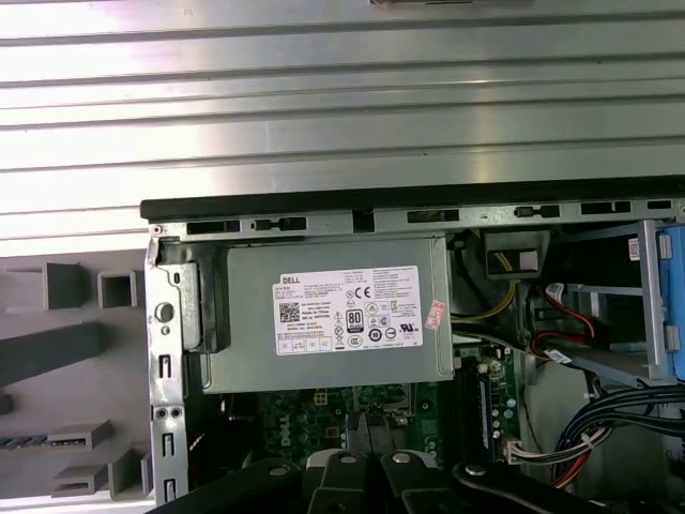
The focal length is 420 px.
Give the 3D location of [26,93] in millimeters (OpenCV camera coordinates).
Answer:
(-289, -154, 382)

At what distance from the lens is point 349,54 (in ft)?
1.281

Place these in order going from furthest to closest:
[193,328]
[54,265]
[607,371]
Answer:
1. [54,265]
2. [607,371]
3. [193,328]

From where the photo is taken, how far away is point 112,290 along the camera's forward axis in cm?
34.2

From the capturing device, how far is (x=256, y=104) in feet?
1.270

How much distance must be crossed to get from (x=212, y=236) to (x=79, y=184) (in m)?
0.247

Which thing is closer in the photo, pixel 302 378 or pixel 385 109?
pixel 302 378

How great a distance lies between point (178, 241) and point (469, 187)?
0.495 ft

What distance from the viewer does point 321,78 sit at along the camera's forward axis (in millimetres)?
389

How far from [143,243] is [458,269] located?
0.930ft

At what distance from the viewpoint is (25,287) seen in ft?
1.211

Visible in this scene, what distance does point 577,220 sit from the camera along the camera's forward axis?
21.9cm

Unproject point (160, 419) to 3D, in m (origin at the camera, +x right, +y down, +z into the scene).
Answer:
(-0.089, 0.077, 0.205)

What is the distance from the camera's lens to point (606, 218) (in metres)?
0.219

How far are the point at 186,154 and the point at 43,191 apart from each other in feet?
0.438

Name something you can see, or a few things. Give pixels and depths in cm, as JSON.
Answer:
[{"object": "power-supply box", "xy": [331, 311], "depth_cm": 22.4}, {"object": "holder tray", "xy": [65, 353], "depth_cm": 32.4}]

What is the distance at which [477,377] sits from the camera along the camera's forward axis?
350 mm

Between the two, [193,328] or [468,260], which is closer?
[193,328]
